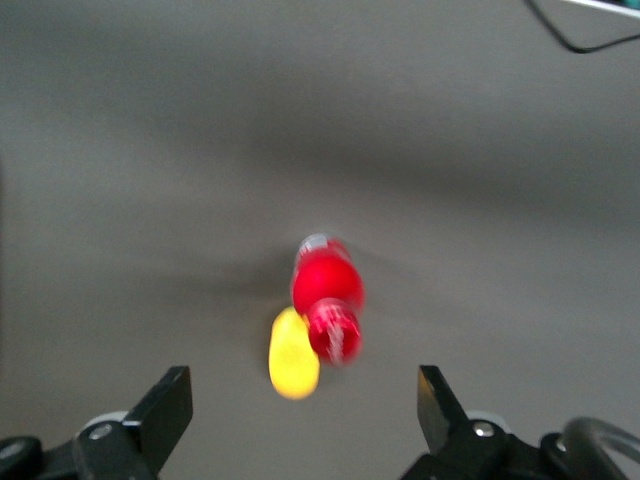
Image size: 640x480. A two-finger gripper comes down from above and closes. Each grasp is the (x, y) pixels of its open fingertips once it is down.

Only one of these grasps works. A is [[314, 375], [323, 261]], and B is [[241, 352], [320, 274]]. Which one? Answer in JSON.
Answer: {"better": "A", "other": "slips"}

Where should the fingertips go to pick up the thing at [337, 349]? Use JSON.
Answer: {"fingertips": [[285, 314], [368, 295]]}

